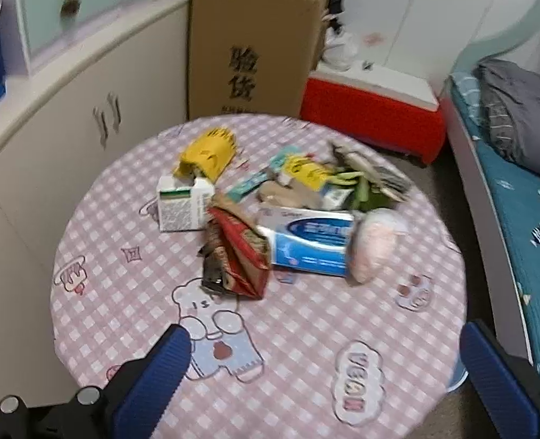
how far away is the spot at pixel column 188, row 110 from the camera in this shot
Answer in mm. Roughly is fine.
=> approximately 1322 mm
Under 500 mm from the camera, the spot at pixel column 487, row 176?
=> no
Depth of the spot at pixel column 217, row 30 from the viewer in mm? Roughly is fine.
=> approximately 996 mm
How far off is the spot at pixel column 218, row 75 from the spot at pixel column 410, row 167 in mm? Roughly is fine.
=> approximately 1138 mm
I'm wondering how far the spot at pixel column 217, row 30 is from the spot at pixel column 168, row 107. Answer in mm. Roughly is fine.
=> approximately 328 mm
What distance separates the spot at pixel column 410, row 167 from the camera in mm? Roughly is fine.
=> approximately 1675 mm
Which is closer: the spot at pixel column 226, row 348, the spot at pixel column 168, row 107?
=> the spot at pixel column 226, row 348
